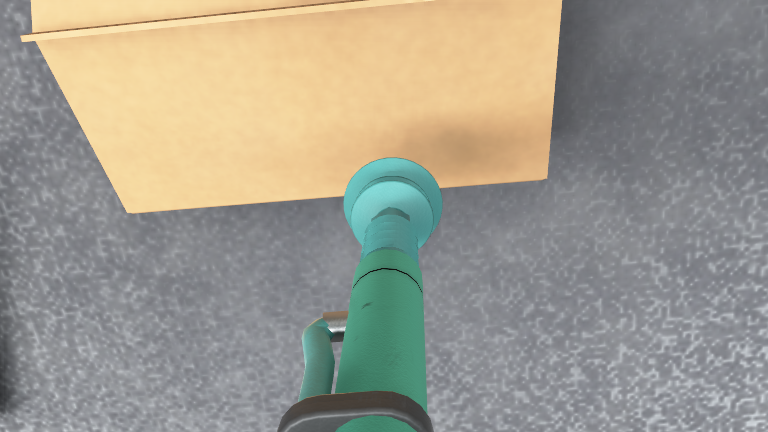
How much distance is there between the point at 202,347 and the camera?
0.389m

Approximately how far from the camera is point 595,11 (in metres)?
0.314

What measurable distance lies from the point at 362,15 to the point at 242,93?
0.054m

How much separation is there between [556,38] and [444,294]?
0.557ft

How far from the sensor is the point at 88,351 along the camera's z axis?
1.288 feet

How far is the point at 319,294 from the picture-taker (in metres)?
0.374

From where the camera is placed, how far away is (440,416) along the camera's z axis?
15.76 inches

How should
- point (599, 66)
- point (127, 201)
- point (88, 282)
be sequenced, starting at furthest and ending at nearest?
point (88, 282)
point (599, 66)
point (127, 201)

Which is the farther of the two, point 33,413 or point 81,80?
point 33,413

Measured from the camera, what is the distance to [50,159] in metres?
0.351

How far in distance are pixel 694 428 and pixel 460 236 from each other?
181 mm

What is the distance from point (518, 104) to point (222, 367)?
23.3 centimetres

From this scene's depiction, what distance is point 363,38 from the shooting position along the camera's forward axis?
0.237 m

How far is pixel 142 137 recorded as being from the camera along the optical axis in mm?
268

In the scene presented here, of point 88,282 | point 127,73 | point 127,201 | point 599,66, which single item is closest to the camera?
point 127,73

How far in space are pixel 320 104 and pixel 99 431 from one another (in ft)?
0.894

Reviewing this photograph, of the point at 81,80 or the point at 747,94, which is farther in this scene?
the point at 747,94

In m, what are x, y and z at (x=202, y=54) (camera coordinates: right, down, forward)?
(-0.063, -0.056, 0.242)

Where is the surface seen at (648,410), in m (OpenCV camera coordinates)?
(0.150, 0.110, 0.393)

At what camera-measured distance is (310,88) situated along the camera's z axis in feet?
0.827

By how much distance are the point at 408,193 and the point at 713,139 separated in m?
0.195

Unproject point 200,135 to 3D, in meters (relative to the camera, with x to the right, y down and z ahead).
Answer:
(-0.071, -0.031, 0.267)

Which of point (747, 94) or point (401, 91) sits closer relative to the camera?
point (401, 91)
